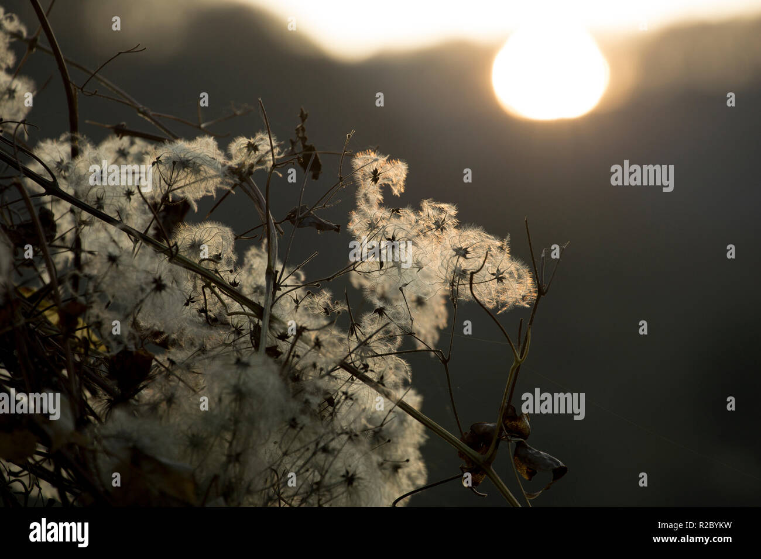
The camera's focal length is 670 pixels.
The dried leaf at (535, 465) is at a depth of 46 cm.
